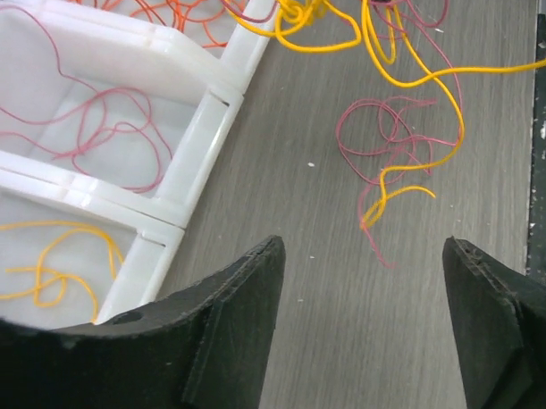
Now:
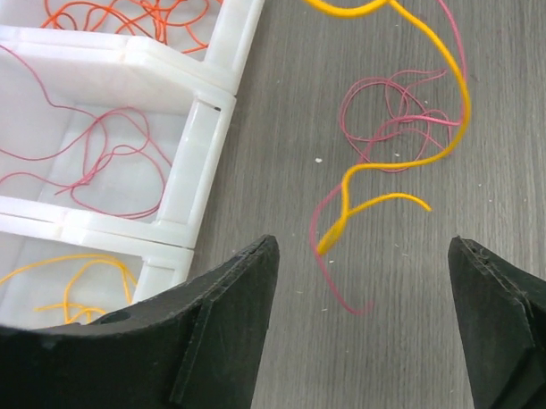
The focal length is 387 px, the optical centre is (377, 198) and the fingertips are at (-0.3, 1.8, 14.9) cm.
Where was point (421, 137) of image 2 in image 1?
[406, 157]
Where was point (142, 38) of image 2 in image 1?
[169, 29]
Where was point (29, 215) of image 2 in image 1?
[32, 174]
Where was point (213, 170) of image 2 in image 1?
[213, 159]
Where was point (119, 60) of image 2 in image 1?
[144, 45]
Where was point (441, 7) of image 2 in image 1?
[436, 50]
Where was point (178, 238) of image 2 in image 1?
[173, 217]
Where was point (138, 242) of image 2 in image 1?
[135, 214]
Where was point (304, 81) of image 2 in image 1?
[306, 92]
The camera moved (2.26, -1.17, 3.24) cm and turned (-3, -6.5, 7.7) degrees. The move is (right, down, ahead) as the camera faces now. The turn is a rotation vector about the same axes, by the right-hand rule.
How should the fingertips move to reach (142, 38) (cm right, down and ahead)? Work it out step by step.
In image 1: (169, 29)
Lens distortion: small
Without the rotation = (169, 29) rotated by (3, 6.5, -7.7) degrees = (198, 40)
Disparity in x = 198 − 142 = 56 px
Pixels from centre = 198 − 377 = -179 px
Depth = (focal length × move right − pixels from centre × move ahead) ÷ disparity = (387 × 2.26 − (-179) × 3.24) ÷ 56 = (874.62 − (-579.96)) ÷ 56 = 1454.58 ÷ 56 = 26.0 cm
Right of the camera ≈ -15.9 cm
Down from the camera ≈ -10.9 cm
From the fingertips = (right, down, depth) − fingertips = (-15.9, -10.9, 26.0) − (-0.3, 1.8, 14.9) = (-15.6, -12.7, 11.1) cm
Would closing now pinch that exact spot? no
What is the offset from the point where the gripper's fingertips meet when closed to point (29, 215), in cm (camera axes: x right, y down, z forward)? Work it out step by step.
In image 1: (32, 174)
Lens distortion: small
Without the rotation = (32, 174) rotated by (3, 6.5, -7.7) degrees = (102, 196)
Disparity in x = 102 − 29 = 73 px
Pixels from centre = 102 − 377 = -275 px
Depth = (focal length × move right − pixels from centre × move ahead) ÷ disparity = (387 × 2.26 − (-275) × 3.24) ÷ 73 = (874.62 − (-891)) ÷ 73 = 1765.62 ÷ 73 = 24.2 cm
Right of the camera ≈ -22.0 cm
Down from the camera ≈ 1.1 cm
From the fingertips = (right, down, depth) − fingertips = (-22.0, 1.1, 24.2) − (-0.3, 1.8, 14.9) = (-21.7, -0.7, 9.3) cm
Would closing now pinch that exact spot? no
